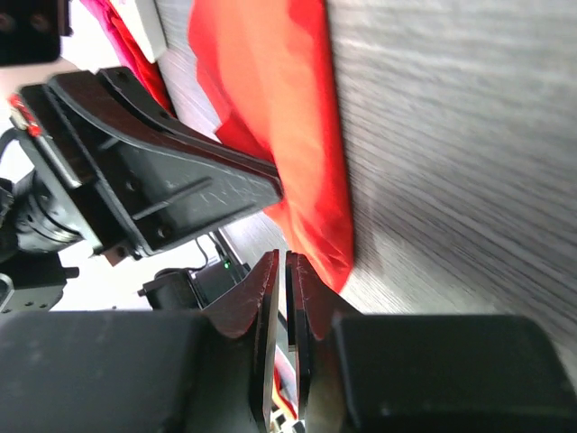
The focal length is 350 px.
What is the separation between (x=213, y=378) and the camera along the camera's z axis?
0.048m

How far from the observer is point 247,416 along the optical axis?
0.076m

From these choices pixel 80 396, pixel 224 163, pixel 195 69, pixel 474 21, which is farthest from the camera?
pixel 195 69

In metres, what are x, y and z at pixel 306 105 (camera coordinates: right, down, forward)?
(0.005, -0.036, 0.114)

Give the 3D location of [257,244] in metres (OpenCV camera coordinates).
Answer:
(-0.032, 0.027, 0.346)

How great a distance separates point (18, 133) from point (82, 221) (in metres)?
0.051

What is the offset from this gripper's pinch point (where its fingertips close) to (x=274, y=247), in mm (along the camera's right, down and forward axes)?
(-10, 7, 136)

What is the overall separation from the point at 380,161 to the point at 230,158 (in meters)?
0.089

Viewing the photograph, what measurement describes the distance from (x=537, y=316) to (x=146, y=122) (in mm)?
186

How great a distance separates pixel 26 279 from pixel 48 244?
3.5cm

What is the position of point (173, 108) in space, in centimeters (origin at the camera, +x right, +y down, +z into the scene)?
(-14.8, -13.6, 44.6)

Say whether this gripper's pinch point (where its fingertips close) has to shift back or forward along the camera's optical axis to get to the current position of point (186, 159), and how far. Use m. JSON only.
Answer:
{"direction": "forward", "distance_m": 0.021}

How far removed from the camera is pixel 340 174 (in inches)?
4.87

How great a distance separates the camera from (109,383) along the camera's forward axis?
3.0 cm

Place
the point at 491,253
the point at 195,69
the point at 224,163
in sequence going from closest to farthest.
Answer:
the point at 491,253 → the point at 224,163 → the point at 195,69

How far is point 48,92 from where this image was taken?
6.59 inches

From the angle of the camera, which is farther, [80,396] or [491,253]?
[491,253]

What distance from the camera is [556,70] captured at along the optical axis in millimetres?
54

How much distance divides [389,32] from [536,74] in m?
0.035

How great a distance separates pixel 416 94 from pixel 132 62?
0.401m

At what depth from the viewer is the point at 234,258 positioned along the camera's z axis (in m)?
0.561

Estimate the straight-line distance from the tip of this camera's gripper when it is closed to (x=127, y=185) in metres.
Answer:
0.095

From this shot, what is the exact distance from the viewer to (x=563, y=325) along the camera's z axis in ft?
0.239

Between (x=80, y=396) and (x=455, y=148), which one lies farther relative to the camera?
(x=455, y=148)

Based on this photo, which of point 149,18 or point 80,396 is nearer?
point 80,396

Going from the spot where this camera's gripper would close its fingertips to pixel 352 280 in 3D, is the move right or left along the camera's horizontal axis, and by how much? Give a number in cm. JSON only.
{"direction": "right", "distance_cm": 3.2}

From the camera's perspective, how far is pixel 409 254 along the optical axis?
114 millimetres
